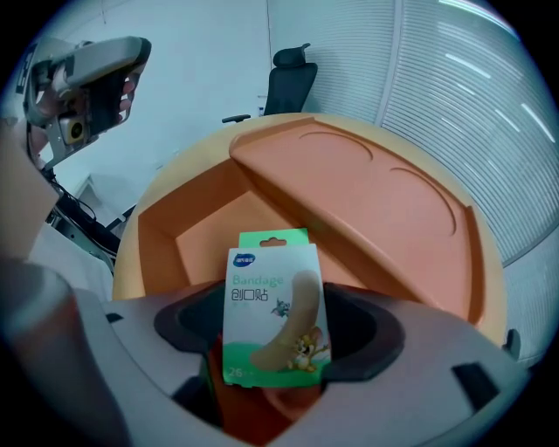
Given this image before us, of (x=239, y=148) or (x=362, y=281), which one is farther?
(x=239, y=148)

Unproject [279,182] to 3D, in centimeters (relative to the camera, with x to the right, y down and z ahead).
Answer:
(0.1, -3.0, 10.2)

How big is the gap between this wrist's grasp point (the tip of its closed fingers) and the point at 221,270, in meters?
0.053

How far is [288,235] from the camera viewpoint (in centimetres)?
10.7

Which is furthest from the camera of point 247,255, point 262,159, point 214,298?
point 262,159

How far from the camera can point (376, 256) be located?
2.59 inches

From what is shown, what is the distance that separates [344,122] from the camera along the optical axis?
448 mm

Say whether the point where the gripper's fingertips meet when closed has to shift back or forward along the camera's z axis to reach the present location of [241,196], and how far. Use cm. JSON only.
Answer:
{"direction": "forward", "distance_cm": 6.9}

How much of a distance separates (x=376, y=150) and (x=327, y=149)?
6.9 cm

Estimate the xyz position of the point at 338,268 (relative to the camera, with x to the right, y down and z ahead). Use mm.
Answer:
(52, 42, 106)

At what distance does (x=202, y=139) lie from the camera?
351 mm

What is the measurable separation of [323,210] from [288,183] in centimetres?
3.5

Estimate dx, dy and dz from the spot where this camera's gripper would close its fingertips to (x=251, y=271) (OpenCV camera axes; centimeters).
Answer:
(-1.3, -1.8, -1.9)

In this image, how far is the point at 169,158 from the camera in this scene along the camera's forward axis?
1207mm

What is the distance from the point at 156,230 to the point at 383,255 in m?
0.207

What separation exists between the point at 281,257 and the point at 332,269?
49mm

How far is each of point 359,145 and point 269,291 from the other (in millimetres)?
184

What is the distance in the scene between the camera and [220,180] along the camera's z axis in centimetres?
14.2

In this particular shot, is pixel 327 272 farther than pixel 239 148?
No

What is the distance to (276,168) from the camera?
0.110 metres

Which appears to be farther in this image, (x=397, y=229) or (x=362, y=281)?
(x=362, y=281)

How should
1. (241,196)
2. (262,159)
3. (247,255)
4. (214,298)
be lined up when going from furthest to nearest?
(241,196), (262,159), (247,255), (214,298)

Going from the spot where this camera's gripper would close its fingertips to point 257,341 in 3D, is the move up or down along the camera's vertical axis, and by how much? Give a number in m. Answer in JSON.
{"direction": "down", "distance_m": 0.018}

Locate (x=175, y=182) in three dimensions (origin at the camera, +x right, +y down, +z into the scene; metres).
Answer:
(-0.211, -0.076, 0.221)

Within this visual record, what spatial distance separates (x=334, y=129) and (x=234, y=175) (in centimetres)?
15.5

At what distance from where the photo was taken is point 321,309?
0.071m

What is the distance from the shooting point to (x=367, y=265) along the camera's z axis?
2.99 inches
